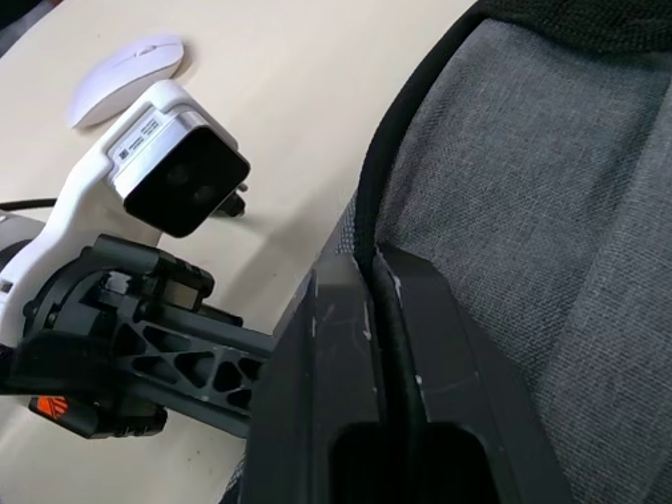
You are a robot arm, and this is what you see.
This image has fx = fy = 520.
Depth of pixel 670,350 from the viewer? Somewhere near 8.0 centimeters.
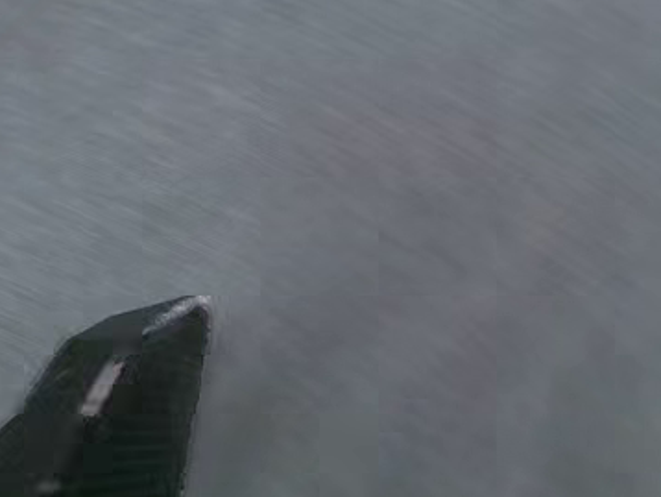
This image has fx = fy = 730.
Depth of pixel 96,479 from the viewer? Somewhere near 6.8 centimeters.
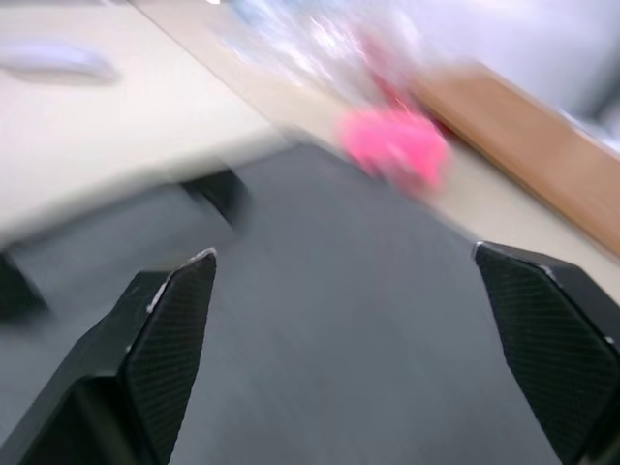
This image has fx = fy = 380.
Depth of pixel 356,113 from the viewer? Somewhere near 43.9 centimeters.
